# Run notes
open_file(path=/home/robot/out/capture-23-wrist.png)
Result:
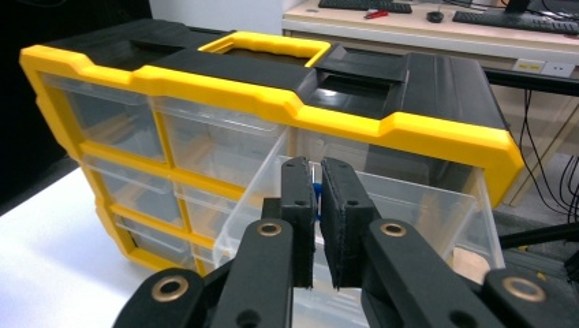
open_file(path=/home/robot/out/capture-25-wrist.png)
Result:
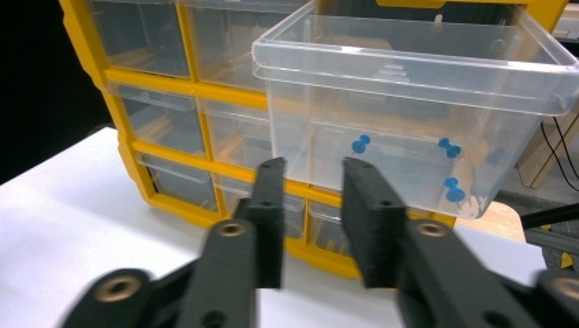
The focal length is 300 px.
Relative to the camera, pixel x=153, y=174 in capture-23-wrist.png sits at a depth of 29.8 cm.
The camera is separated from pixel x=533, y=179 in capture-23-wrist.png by 132.8 cm.
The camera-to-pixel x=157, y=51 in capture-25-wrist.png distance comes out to 28.8 cm.
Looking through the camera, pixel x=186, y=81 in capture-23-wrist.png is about 21.3 cm away.
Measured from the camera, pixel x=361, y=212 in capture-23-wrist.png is 7.9 cm away.
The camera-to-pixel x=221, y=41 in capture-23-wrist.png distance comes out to 29.9 cm.
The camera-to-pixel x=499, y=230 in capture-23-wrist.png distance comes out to 132.0 cm.
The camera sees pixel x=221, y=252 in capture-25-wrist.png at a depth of 6.3 cm.
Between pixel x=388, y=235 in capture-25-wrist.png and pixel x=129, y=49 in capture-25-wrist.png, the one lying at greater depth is pixel x=129, y=49 in capture-25-wrist.png.
